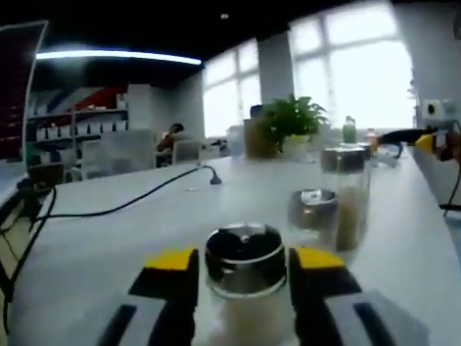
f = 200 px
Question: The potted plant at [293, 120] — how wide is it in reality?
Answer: About 0.299 m

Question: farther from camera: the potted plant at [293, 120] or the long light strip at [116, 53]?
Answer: The long light strip

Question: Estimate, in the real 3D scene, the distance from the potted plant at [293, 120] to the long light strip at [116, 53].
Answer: About 3.247 m

